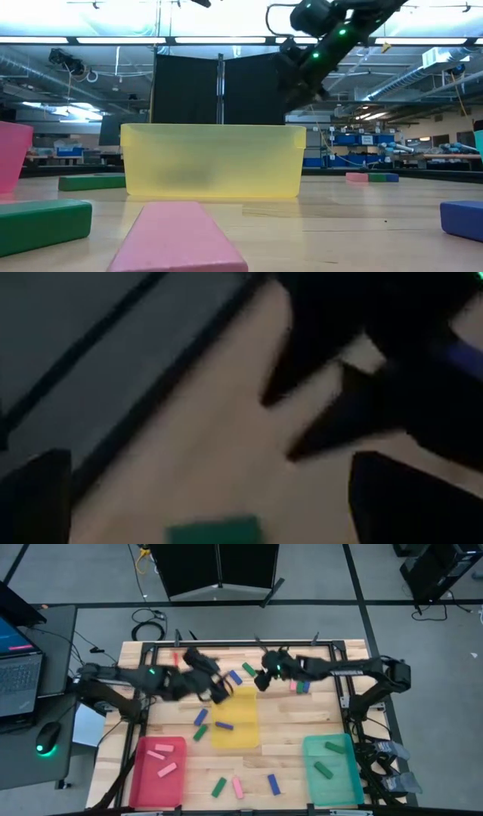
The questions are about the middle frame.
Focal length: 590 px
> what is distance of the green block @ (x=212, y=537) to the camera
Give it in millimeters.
Approx. 477 mm
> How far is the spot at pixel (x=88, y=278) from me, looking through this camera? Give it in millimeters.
Approx. 2254 mm
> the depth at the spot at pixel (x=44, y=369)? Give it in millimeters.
Approx. 1966 mm
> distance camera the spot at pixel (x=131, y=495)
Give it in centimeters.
Approx. 53 cm
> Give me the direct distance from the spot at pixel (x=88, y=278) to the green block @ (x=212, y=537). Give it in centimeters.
Approx. 197 cm
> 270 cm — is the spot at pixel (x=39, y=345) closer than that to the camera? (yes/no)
Yes
